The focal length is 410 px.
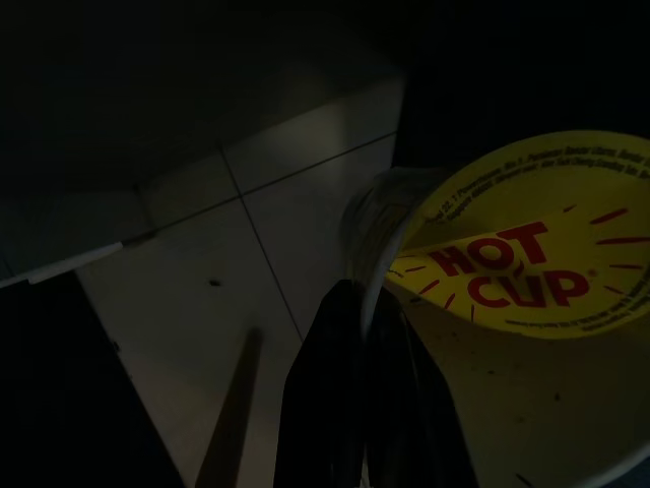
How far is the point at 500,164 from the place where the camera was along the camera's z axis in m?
0.087

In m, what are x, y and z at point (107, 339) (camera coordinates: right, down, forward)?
(-0.418, 0.173, 0.773)

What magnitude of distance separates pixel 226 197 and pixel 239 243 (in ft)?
0.266

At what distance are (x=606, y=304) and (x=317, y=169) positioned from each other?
575 millimetres

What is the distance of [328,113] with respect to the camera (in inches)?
25.39

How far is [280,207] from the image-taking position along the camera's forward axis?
0.695m

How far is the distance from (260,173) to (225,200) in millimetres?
76

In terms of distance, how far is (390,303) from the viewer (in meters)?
0.085

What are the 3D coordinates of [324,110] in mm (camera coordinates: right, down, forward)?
(-7, -213, 645)

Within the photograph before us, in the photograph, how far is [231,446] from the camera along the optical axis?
0.422 metres

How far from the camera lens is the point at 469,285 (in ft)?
0.503

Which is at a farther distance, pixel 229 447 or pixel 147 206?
pixel 147 206

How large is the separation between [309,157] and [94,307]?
0.485m

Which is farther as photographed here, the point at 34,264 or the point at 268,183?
the point at 268,183

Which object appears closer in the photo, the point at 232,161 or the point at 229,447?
the point at 229,447

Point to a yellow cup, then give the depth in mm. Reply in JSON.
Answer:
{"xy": [527, 305], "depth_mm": 135}

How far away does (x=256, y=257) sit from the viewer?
2.365 ft

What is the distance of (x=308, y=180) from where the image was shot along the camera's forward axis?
2.230 feet
